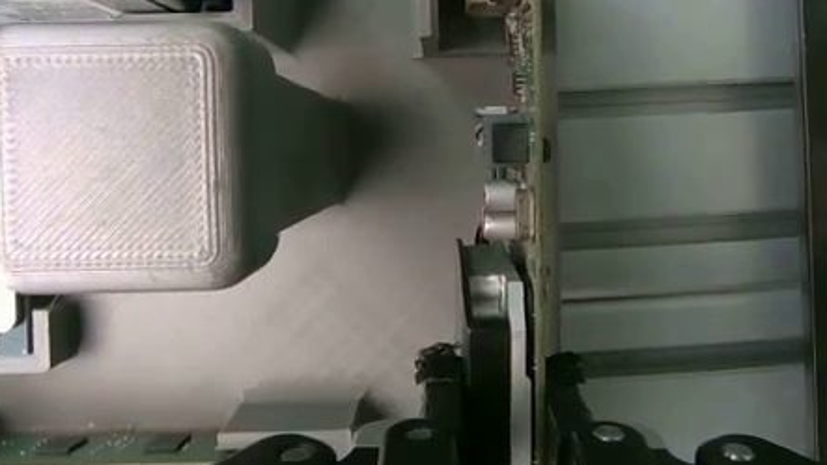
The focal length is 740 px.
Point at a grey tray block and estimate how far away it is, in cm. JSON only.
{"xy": [107, 157], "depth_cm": 7.5}
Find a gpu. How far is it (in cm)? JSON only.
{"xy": [529, 150], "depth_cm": 14.7}
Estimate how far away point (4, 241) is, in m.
0.08
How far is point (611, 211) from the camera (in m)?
0.22
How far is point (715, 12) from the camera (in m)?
0.22
